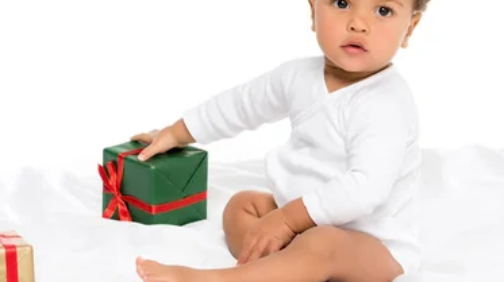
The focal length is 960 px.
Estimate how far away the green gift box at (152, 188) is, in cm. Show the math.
Opposite edges: (99, 174), (207, 174)
Real span ≈ 27.5 cm
Span in the image = 207 − 99 = 108 px
Distance from the camera = focal length × real span / span in the image = 960 × 27.5 / 108 = 244.4 cm
